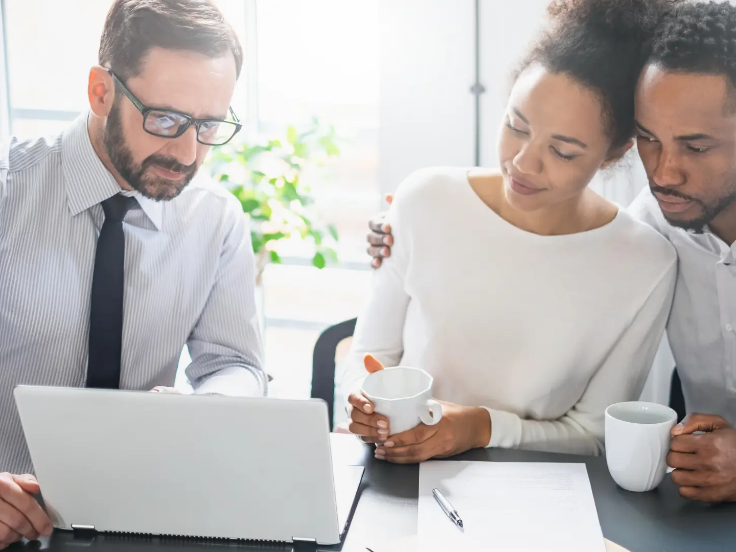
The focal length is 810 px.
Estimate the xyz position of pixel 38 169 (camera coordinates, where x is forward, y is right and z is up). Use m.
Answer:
(1.44, -0.57, 0.19)

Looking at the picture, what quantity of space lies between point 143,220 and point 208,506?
2.23 ft

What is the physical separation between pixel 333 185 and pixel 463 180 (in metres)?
2.31

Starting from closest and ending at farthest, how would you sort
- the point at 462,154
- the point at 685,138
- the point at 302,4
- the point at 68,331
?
the point at 685,138
the point at 68,331
the point at 462,154
the point at 302,4

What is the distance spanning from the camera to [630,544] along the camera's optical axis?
945 mm

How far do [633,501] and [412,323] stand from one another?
61 cm

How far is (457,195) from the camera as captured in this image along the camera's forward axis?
157 cm

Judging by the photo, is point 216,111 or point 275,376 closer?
point 216,111

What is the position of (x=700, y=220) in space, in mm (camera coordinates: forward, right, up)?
(1288, 536, 89)

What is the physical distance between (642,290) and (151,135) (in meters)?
0.89

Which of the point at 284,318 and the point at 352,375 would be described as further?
the point at 284,318

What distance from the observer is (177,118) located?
1.41 meters

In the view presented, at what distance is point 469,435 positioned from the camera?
120 cm

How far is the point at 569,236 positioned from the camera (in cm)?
147

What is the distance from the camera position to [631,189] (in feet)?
7.30

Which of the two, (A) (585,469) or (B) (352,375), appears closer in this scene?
(A) (585,469)

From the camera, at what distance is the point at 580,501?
103 centimetres

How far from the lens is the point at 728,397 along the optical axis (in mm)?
1397

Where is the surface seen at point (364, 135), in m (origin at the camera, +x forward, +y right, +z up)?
(3.28, -0.01, 0.57)

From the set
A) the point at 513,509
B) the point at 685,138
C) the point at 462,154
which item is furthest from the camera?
the point at 462,154

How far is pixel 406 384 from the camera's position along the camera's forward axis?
1.22 m

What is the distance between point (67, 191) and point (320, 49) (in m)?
1.94

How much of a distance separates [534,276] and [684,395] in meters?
0.38
